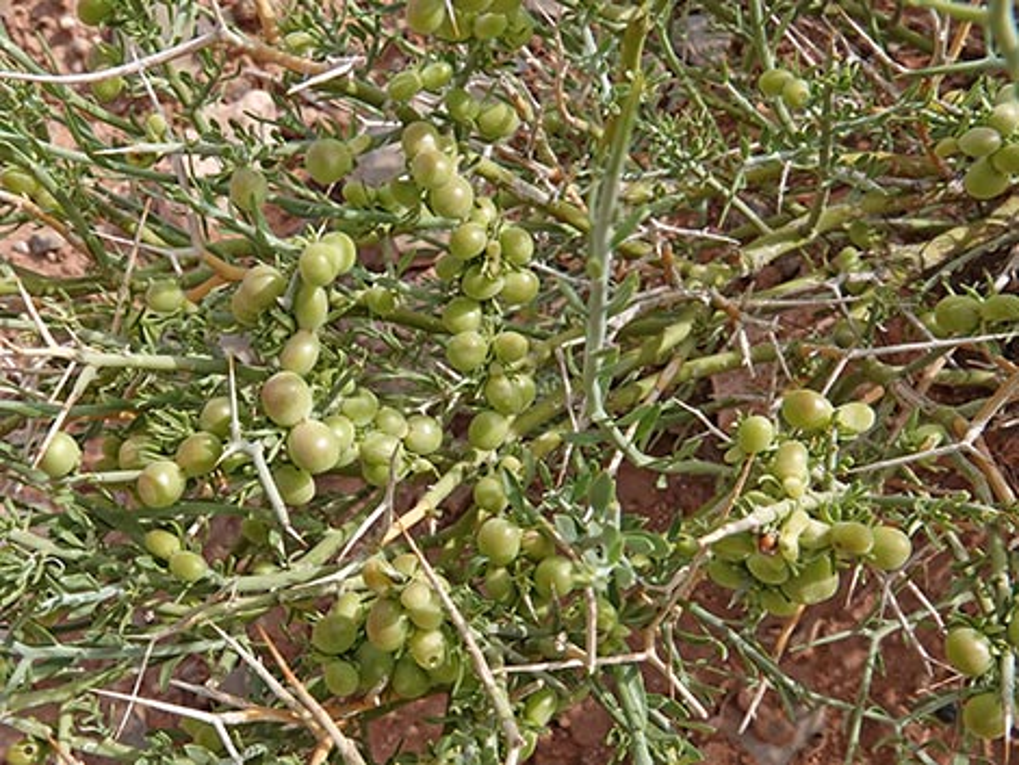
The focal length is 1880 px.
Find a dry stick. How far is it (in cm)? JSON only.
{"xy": [256, 458], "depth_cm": 34.5}
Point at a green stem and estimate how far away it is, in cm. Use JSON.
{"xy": [605, 217], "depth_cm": 27.9}
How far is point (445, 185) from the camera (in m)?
0.375
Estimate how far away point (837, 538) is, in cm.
34.2
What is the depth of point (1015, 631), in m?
0.352
